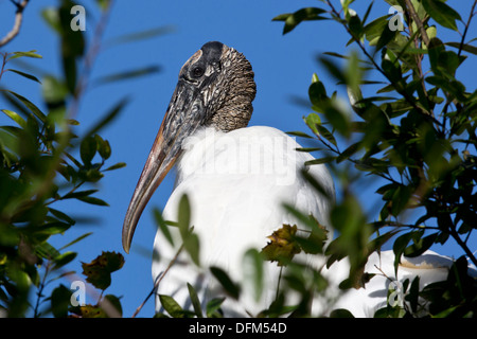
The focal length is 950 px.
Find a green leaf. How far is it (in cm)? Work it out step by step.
Position in the image: (299, 17)
Edge pixels: (272, 20), (325, 11)
Span in the image = sqrt((325 - 272)**2 + (20 - 11)**2) = 54 px
Real span ~ 6.3 cm
Distance = focal length * real span / span in the image = 950 * 6.3 / 54 = 110.8 cm
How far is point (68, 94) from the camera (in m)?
0.866
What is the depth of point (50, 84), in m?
0.863
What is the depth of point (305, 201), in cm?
146.2
